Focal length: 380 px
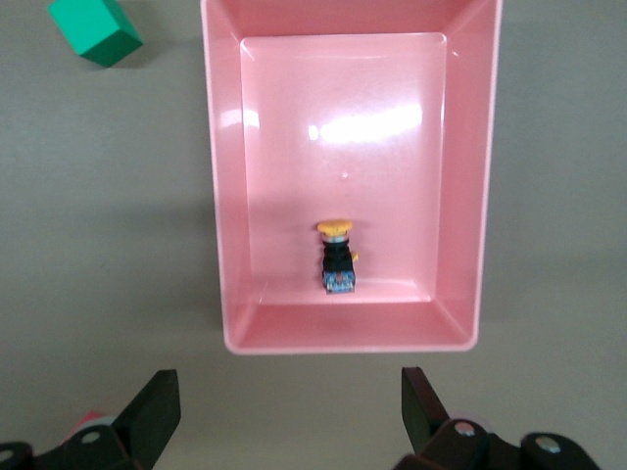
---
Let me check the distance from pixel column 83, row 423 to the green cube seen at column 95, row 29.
It's about 0.462 m.
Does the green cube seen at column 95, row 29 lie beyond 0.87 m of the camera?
no
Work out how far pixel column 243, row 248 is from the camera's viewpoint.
It's 0.417 m away.
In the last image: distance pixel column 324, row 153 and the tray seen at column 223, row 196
0.130 m or so.
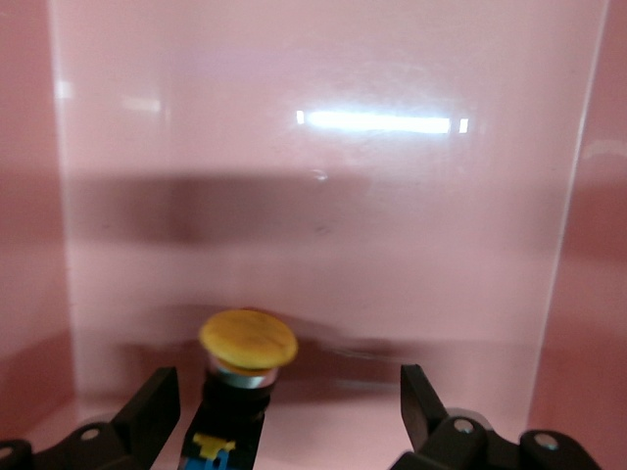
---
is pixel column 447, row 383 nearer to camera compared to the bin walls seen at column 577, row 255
no
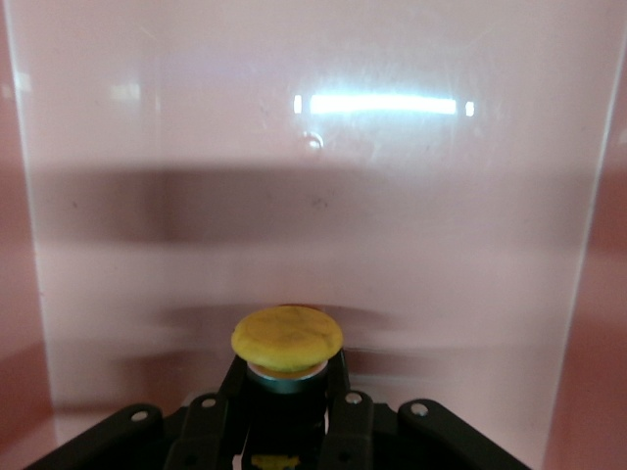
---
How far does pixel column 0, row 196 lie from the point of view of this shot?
Somewhere near 0.138 m.
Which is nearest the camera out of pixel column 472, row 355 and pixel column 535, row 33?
I'd say pixel column 535, row 33.
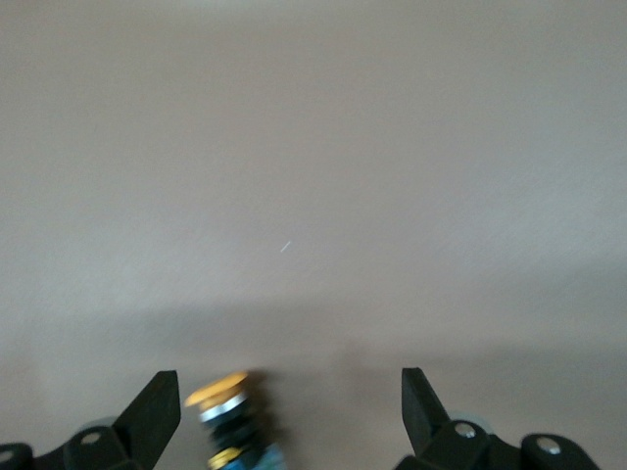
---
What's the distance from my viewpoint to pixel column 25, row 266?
It's 0.298 m away.
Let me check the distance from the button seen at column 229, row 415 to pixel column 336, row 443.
It comes to 0.072 m.
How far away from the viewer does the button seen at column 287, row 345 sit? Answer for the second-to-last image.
The button seen at column 287, row 345 sits about 0.125 m away.
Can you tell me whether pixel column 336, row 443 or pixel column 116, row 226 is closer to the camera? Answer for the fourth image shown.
That would be pixel column 336, row 443.
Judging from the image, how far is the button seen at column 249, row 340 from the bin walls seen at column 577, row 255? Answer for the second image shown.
Just about 0.133 m.
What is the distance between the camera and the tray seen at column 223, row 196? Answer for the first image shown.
Looks like 0.351 m.
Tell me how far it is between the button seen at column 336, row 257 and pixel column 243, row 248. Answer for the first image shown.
I get 0.103 m.
